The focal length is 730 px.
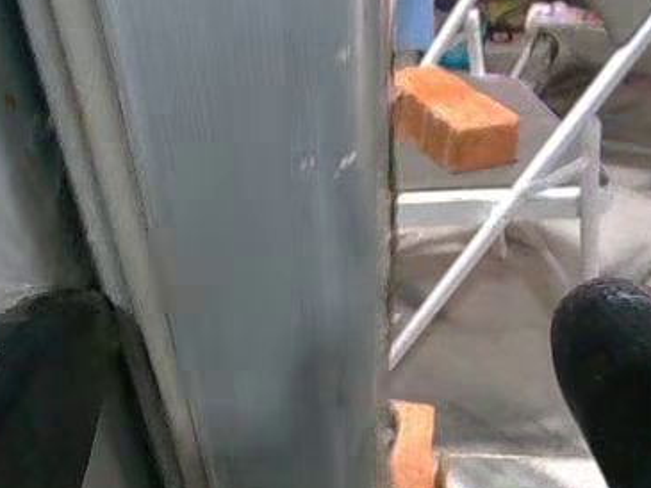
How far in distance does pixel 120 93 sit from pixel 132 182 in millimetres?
11

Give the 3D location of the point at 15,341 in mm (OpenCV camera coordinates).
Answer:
(-34, 11, 78)

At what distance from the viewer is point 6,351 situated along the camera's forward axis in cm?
7.5

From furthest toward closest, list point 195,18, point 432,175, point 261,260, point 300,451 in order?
1. point 432,175
2. point 300,451
3. point 261,260
4. point 195,18

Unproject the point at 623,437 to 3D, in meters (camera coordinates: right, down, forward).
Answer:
(0.035, 0.023, 0.085)

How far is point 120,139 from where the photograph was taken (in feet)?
0.27

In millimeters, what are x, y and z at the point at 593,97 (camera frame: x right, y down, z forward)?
(295, -162, 823)

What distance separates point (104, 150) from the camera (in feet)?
0.27

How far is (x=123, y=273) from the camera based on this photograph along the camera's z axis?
0.312 feet

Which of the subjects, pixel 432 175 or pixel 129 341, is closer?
pixel 129 341

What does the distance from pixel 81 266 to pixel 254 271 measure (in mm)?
23

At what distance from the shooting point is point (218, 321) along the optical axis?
0.10 metres

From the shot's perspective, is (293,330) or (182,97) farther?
(293,330)

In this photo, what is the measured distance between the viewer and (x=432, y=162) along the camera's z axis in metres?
0.92

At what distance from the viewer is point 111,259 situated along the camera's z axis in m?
0.09

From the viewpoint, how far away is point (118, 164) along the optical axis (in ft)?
0.28

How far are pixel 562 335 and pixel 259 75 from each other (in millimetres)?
55

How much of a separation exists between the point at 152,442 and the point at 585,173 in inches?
32.99

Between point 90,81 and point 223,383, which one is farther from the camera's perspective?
point 223,383

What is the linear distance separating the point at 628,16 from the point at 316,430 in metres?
0.82

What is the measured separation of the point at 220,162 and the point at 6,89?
1.02 inches

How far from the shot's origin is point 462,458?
98.2cm

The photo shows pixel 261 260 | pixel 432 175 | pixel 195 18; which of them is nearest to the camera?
pixel 195 18
